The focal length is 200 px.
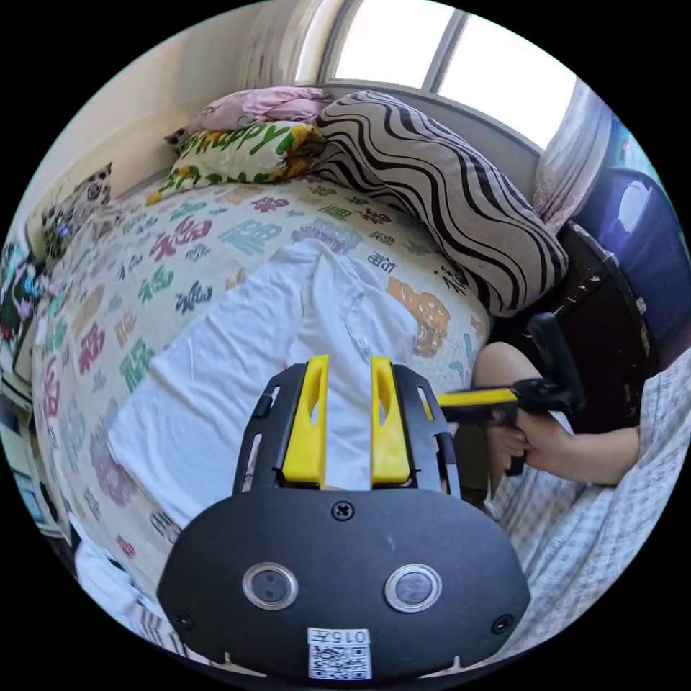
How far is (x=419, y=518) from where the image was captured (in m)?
0.04

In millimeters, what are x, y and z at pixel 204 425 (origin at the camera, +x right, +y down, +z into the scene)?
(-225, 113, 255)

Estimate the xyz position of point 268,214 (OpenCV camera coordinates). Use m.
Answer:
(-0.261, -0.448, 0.533)

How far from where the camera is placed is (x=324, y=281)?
0.42m

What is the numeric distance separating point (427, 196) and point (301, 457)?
2.170ft

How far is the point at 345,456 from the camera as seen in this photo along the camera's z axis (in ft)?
0.92

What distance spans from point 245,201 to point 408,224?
62.5 centimetres

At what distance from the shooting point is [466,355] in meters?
0.41

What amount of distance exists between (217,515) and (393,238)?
0.71 m

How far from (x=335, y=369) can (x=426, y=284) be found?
347 millimetres

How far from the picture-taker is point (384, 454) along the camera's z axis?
6.7 cm

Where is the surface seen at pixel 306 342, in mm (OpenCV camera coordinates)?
(-75, -19, 350)

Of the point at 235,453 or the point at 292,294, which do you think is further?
the point at 292,294

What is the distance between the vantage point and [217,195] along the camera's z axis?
58.6 centimetres

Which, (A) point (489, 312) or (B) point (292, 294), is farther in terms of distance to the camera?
(A) point (489, 312)

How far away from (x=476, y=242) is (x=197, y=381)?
28.22 inches

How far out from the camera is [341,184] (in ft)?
2.44

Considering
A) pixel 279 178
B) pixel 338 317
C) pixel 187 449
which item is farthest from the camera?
pixel 279 178

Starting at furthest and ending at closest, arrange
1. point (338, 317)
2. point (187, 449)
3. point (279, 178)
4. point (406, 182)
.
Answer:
point (279, 178)
point (406, 182)
point (338, 317)
point (187, 449)

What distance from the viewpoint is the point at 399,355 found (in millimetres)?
374

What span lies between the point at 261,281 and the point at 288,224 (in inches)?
10.34

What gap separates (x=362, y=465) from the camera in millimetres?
280

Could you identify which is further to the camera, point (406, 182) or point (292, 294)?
point (406, 182)
